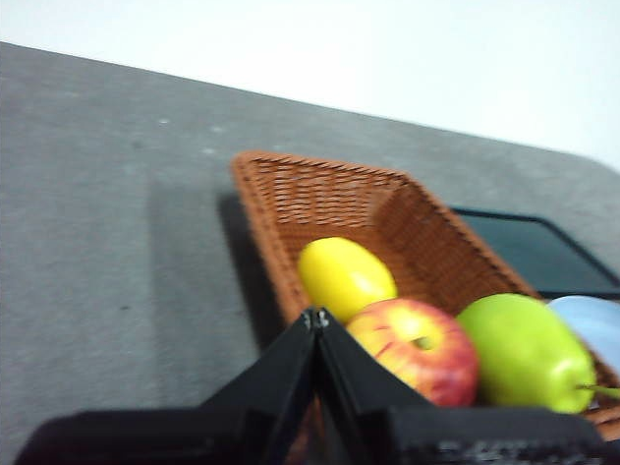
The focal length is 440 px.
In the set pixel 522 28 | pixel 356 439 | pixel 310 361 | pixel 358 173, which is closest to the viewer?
pixel 356 439

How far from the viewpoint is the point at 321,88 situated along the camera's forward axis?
80.4cm

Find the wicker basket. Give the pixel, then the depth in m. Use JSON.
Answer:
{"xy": [387, 222], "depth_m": 0.449}

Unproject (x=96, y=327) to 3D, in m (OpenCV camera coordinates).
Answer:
(-0.127, 0.057, 0.270)

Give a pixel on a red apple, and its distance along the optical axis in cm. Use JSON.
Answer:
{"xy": [417, 348], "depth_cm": 21.2}

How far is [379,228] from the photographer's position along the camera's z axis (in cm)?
45.2

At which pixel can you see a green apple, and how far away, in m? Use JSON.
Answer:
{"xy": [525, 353], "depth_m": 0.235}

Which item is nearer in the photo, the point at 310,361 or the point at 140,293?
the point at 310,361

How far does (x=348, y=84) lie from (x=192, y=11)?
29.0 centimetres

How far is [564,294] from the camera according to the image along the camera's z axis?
1.534 ft

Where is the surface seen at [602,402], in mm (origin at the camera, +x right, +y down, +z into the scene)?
(169, 98, 255)

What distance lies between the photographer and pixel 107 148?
17.95 inches

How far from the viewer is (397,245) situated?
430mm

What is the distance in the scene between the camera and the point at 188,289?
319 mm

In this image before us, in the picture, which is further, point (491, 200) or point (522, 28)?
point (522, 28)

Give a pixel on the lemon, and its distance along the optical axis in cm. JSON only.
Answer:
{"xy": [345, 277], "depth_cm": 27.9}

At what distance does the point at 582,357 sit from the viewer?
9.34 inches

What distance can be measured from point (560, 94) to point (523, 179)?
0.313 metres

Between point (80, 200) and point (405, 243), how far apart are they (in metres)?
0.287

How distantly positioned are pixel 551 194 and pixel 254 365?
0.792 metres

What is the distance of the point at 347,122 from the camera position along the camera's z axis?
2.551 ft
